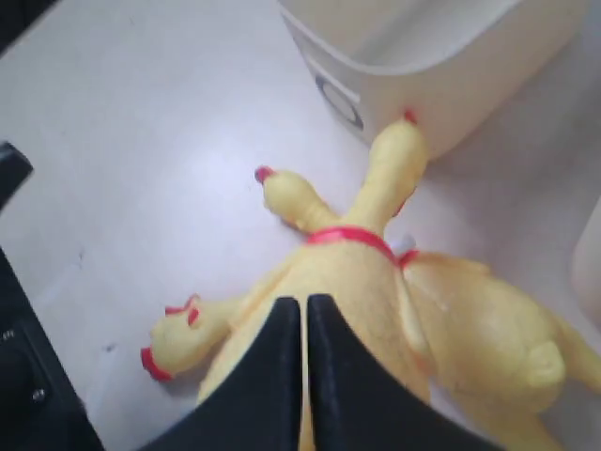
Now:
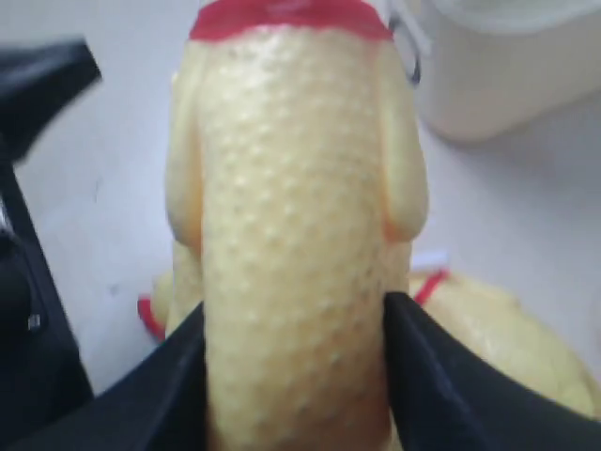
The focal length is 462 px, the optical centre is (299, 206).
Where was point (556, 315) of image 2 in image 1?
[532, 275]
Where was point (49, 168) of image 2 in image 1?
[33, 244]
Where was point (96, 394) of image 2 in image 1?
[109, 449]
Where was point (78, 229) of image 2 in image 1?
[67, 295]
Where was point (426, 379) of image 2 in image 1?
on the gripper
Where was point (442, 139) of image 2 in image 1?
hidden
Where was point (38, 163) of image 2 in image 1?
[22, 241]
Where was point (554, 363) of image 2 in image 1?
[518, 326]
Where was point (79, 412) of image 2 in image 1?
on the gripper
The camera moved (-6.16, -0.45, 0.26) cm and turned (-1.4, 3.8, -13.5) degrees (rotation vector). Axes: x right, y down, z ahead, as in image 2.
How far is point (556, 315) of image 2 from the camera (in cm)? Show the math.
In image 1: (532, 275)
Lens distortion: small
Corrected for the turn = (532, 275) rotated by (1.4, -3.8, 13.5) degrees = (474, 309)
Parallax in x = 474 - 556 = -82 px
Pixels from centre = 474 - 299 = 175 px
Depth = (focal length × move right - pixels from centre × move ahead) / parallax = (462 × (-6.16) - 175 × 0.26) / (-82) = (-2845.92 - 45.5) / (-82) = -2891.42 / (-82) = 35.3 cm
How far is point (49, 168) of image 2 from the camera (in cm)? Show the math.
In image 1: (33, 244)
Lens distortion: small
Corrected for the turn = (33, 244) rotated by (1.4, -3.8, 13.5) degrees = (-9, 165)
Parallax in x = -9 - 49 = -58 px
Pixels from centre = -9 - 299 = -308 px
Depth = (focal length × move right - pixels from centre × move ahead) / parallax = (462 × (-6.16) - (-308) × 0.26) / (-58) = (-2845.92 - (-80.08)) / (-58) = -2765.84 / (-58) = 47.7 cm
